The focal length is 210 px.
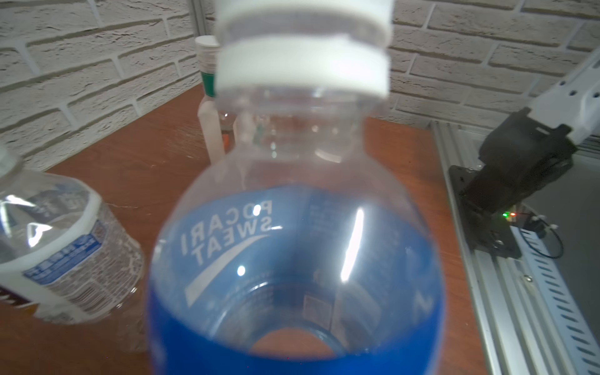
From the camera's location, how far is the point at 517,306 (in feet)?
0.895

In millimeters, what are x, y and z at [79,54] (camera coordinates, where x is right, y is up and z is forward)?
(-428, 260, 417)

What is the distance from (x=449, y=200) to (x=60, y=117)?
2.518 ft

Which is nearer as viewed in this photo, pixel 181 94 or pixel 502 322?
pixel 502 322

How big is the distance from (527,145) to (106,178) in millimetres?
659

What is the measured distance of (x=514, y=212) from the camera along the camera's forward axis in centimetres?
38.2

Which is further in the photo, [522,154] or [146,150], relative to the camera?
[146,150]

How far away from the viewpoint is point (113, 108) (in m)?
0.498

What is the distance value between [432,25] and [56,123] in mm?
816

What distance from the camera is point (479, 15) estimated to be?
0.451 metres

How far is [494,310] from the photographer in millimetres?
268

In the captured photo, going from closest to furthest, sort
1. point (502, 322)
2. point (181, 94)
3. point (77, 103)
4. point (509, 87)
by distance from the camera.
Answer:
1. point (502, 322)
2. point (77, 103)
3. point (509, 87)
4. point (181, 94)

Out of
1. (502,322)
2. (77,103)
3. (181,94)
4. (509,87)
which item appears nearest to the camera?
(502,322)

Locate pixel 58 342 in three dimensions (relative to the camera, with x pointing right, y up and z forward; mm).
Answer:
(-250, -146, 220)

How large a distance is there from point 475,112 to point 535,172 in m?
0.356

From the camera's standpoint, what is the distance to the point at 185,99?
2.052ft

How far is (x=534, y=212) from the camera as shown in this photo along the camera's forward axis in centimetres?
38.9

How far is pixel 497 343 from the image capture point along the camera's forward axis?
0.246m

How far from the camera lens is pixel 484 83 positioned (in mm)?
517

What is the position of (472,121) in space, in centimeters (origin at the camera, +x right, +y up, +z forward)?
(48.6, 18.6, 57.6)

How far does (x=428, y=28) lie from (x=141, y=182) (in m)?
0.685

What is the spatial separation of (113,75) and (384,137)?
2.143 ft

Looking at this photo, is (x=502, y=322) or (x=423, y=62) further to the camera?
(x=423, y=62)
